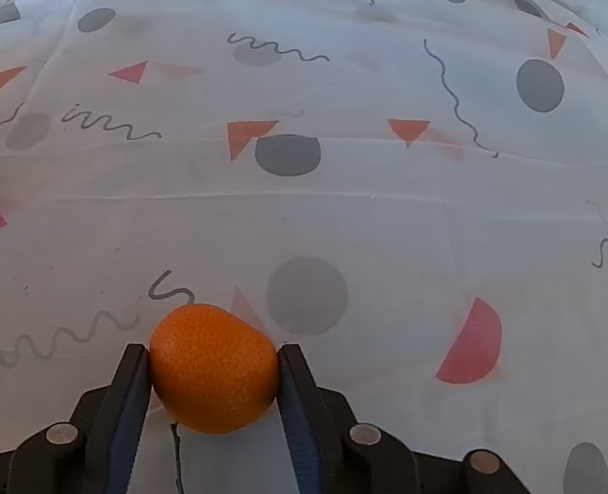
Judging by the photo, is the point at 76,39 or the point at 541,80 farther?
the point at 76,39

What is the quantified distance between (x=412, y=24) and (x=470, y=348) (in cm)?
22.5

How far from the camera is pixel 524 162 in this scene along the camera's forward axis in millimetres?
202

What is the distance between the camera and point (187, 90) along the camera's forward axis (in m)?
0.21

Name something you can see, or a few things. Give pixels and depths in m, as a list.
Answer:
- orange (215, 366): 0.104 m
- tablecloth (356, 194): 0.182 m

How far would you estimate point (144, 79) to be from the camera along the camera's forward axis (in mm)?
219

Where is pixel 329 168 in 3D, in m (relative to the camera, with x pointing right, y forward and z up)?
(0.013, 0.189, 0.036)

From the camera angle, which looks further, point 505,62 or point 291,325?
point 505,62

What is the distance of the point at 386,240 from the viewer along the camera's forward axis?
17.0cm

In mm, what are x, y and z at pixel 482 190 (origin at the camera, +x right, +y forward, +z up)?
(90, 190, 27)

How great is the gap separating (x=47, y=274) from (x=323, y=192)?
124 millimetres

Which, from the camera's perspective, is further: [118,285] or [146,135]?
[146,135]

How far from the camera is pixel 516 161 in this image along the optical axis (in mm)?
202

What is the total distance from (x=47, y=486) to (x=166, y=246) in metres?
0.12

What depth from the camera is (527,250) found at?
6.85 inches

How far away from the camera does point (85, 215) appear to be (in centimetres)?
16.5

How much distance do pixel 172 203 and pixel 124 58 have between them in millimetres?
133

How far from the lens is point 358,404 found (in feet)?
0.44
